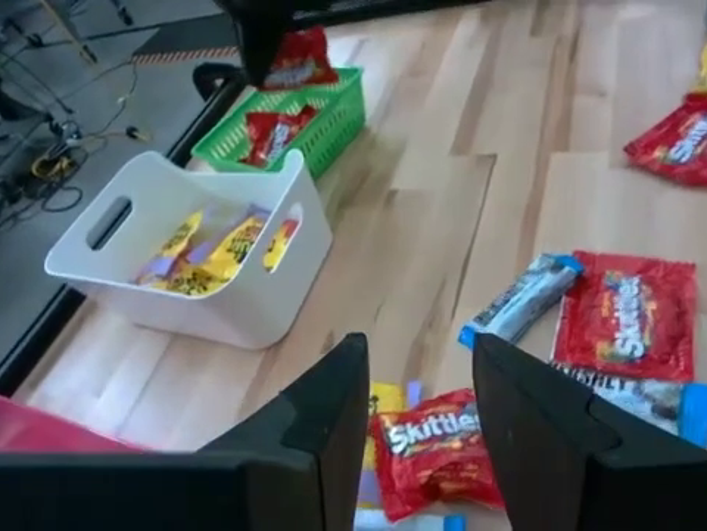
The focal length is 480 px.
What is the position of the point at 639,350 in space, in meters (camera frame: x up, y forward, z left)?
(-0.047, 0.256, -0.159)

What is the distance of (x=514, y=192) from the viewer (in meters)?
0.370

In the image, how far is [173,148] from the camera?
0.571 metres

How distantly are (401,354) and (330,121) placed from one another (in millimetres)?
239

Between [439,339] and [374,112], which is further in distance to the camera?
[374,112]

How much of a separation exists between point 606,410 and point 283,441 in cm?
4.6

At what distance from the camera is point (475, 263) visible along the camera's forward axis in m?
0.341

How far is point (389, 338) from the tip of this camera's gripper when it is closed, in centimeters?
22.1

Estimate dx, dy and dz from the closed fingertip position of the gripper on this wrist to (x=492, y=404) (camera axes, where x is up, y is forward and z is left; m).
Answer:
(-0.007, -0.019, -0.011)

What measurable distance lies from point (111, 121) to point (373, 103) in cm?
307.4

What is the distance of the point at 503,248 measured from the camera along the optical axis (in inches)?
13.41

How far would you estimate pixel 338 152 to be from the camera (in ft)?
1.558

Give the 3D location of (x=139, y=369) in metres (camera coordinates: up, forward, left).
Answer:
(-0.084, 0.391, 0.172)

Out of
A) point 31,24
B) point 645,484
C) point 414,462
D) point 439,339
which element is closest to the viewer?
point 645,484

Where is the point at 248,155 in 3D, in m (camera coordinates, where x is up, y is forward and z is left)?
(0.108, 0.475, 0.103)

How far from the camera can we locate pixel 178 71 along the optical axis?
3.230 m

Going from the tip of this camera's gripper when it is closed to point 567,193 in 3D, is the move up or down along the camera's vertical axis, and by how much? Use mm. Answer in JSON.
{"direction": "up", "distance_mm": 74}

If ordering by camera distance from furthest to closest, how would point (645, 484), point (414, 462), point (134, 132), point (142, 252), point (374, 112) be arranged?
point (134, 132), point (374, 112), point (142, 252), point (414, 462), point (645, 484)

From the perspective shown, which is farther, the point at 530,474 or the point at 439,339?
the point at 439,339

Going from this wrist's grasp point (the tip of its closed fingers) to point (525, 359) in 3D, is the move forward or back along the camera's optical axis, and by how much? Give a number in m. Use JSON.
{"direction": "back", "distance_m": 0.020}

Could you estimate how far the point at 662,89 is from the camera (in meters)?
0.385

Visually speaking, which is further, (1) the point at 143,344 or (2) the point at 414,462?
(1) the point at 143,344

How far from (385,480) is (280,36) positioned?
0.350m

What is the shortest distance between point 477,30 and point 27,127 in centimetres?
356.6

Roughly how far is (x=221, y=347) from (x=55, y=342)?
0.189 meters

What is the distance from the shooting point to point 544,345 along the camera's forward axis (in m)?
0.285

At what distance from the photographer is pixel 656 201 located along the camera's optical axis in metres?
0.320
